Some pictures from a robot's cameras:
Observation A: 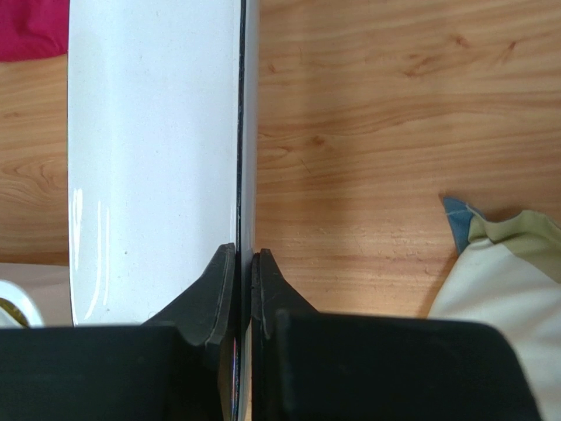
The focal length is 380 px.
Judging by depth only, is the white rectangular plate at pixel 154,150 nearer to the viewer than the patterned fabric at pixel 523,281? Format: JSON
{"answer": true}

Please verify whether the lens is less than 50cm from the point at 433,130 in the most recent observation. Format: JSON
{"answer": true}

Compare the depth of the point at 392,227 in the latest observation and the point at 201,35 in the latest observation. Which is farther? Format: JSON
{"answer": "point at 392,227 in the latest observation"}

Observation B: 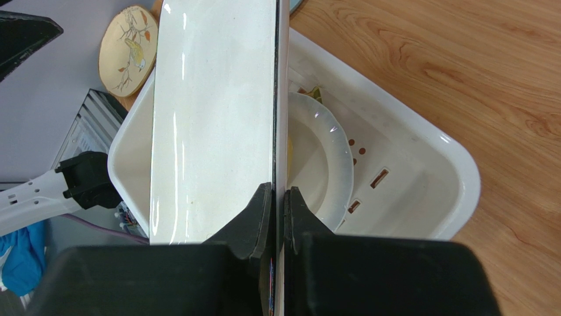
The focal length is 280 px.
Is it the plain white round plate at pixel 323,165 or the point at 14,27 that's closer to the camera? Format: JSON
{"answer": "point at 14,27"}

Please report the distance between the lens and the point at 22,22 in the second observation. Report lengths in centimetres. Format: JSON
{"answer_cm": 19.2}

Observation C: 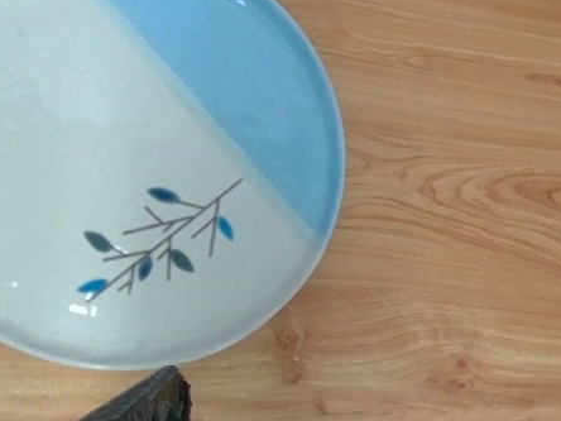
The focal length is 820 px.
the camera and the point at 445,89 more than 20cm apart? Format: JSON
{"answer": true}

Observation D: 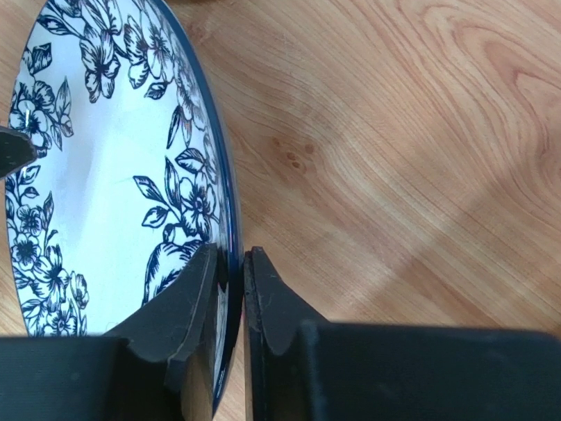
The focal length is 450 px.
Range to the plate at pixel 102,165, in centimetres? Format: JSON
{"answer_cm": 19.7}

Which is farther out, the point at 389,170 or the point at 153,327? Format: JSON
{"answer": "point at 389,170"}

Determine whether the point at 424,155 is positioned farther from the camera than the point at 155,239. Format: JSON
{"answer": true}

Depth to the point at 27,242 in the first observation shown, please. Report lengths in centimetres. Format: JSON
{"answer_cm": 43.3}

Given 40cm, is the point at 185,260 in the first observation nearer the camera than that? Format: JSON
{"answer": true}

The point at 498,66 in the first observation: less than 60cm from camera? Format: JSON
{"answer": true}

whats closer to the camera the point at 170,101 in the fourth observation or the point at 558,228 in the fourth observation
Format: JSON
{"answer": "point at 170,101 in the fourth observation"}

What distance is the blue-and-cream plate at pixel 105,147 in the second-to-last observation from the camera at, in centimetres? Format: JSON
{"answer_cm": 40.0}

